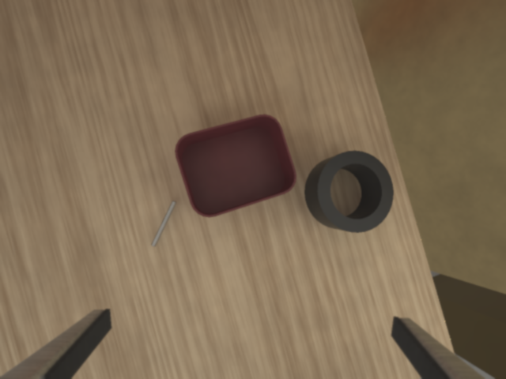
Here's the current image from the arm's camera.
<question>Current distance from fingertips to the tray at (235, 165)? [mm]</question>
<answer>Approximately 275 mm</answer>
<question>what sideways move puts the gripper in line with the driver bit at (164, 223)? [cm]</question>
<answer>Left by 12.2 cm</answer>
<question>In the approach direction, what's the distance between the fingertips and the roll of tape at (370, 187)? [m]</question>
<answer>Approximately 0.276 m</answer>
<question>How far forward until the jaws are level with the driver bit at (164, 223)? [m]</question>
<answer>Approximately 0.233 m</answer>
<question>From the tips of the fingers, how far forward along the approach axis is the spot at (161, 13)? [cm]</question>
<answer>Approximately 30.5 cm</answer>
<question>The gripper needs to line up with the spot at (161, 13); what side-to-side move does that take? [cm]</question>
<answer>Left by 13.4 cm</answer>
